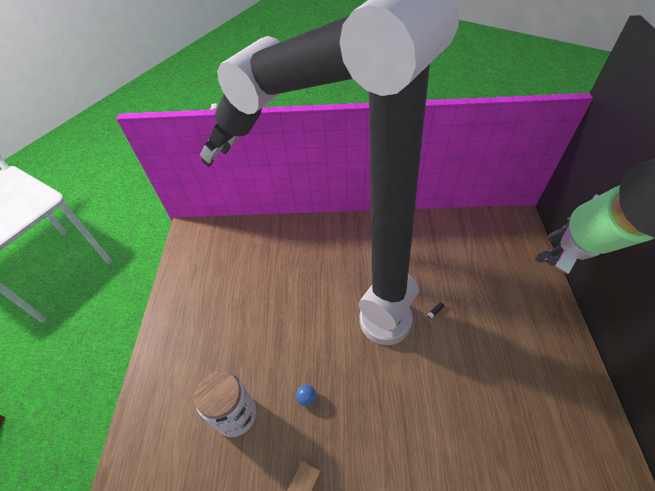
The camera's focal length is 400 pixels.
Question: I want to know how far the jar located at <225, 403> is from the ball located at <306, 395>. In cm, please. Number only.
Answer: 17.4

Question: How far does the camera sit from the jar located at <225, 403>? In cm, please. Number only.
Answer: 71.0

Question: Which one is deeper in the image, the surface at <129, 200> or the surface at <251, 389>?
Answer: surface at <129, 200>

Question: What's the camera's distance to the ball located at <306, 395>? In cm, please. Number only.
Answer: 81.2

